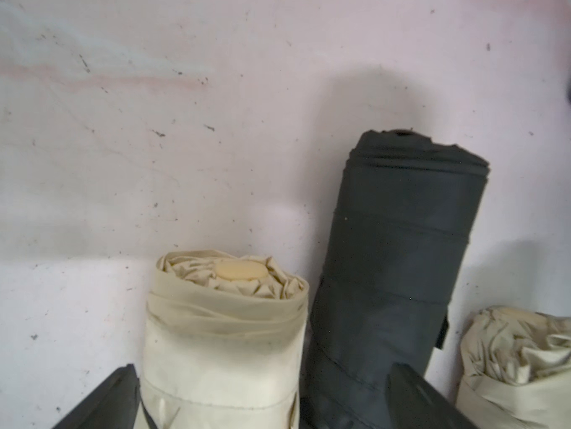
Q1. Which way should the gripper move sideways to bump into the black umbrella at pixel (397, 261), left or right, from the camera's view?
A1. Right

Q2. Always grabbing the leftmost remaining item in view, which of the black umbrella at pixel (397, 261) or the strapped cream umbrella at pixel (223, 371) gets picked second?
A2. The black umbrella

